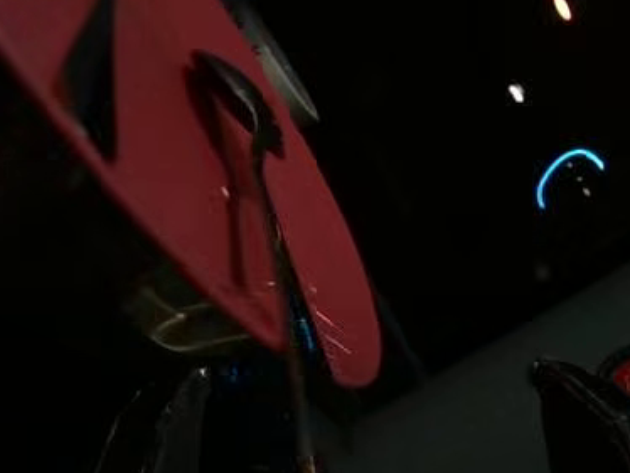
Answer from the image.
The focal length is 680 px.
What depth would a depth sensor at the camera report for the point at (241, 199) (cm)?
20.5 centimetres
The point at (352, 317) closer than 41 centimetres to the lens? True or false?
true
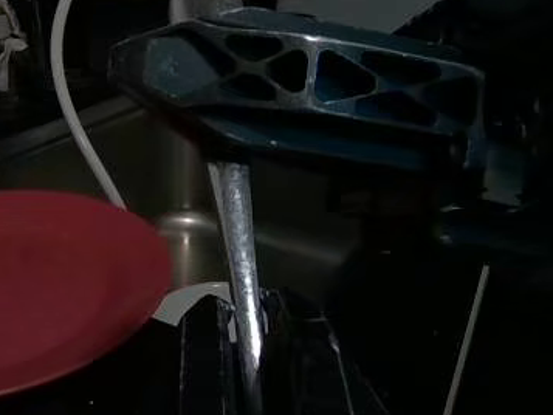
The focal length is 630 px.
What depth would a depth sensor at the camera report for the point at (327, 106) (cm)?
12.3 centimetres
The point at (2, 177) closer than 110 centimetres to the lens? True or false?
true
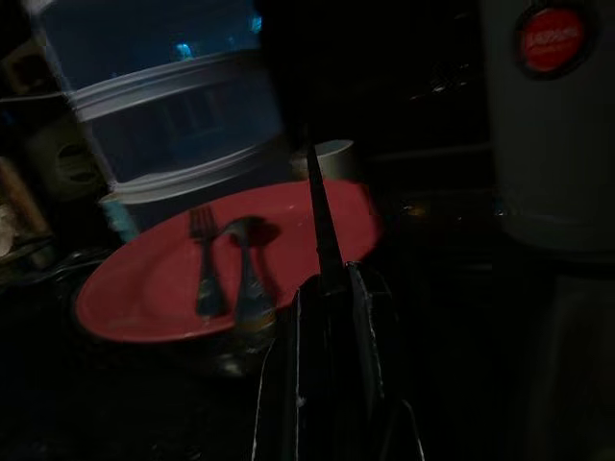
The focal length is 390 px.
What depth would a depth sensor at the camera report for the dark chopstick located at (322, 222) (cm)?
13.9 centimetres
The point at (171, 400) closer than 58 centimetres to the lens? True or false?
true
